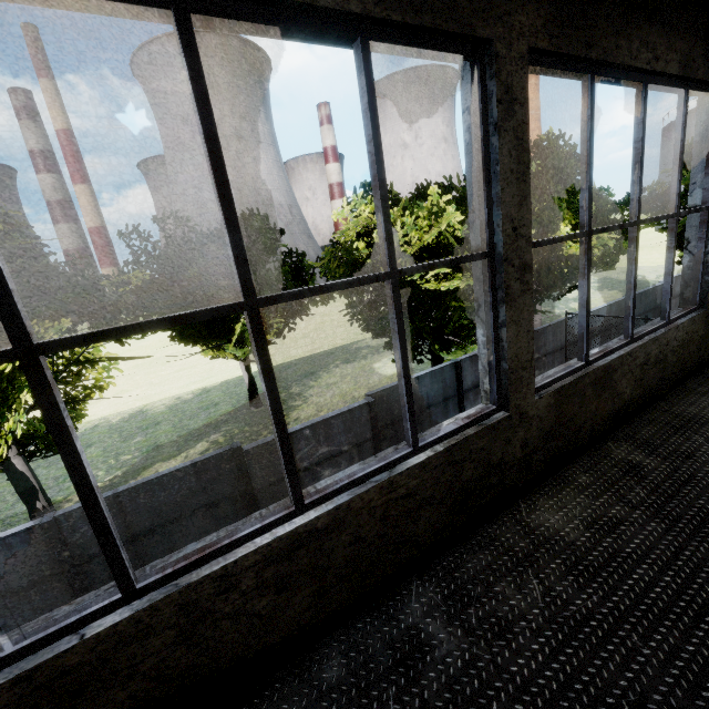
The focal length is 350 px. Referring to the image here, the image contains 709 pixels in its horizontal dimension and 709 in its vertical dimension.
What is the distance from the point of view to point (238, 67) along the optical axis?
60250mm

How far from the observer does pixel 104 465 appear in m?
15.0

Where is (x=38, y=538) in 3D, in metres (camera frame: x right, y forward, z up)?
(-4.81, 5.39, -2.80)

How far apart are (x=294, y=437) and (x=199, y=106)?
612cm

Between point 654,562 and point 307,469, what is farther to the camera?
point 307,469

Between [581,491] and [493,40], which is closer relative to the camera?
[493,40]

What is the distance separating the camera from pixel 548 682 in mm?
1942

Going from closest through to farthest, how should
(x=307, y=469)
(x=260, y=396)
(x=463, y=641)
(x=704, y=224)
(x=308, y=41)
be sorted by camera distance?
(x=308, y=41) → (x=463, y=641) → (x=704, y=224) → (x=307, y=469) → (x=260, y=396)

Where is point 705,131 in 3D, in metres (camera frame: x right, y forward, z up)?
(4.34, 4.39, 2.76)

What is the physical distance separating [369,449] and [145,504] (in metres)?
4.44

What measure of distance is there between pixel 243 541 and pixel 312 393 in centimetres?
1723

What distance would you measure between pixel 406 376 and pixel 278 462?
17.4 feet

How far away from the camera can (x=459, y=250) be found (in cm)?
906

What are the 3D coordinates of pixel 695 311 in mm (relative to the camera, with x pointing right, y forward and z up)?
(4617, 4805, 578)

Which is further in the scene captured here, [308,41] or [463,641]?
[463,641]

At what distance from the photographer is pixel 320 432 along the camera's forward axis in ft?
24.1

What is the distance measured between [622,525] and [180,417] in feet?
65.3

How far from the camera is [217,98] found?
5966 centimetres

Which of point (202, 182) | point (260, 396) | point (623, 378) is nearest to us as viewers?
point (623, 378)

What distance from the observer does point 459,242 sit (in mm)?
9445

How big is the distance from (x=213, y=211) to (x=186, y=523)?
65845 mm

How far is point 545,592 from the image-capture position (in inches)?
95.3

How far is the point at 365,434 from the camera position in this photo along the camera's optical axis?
796 cm
